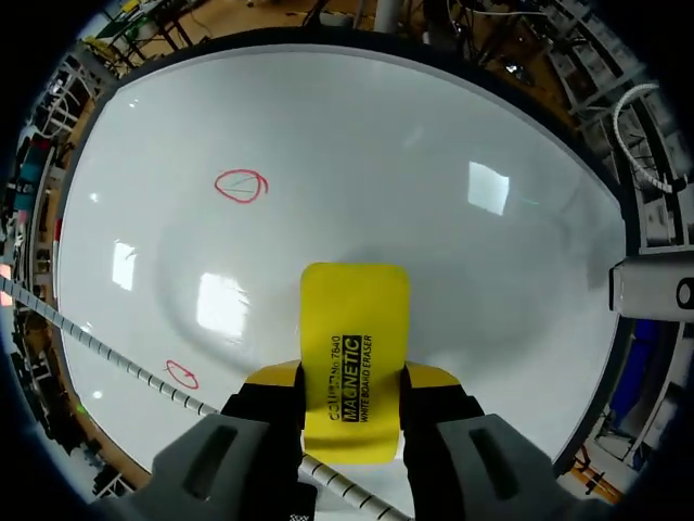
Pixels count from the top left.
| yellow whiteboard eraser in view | true |
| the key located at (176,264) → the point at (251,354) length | not in the image |
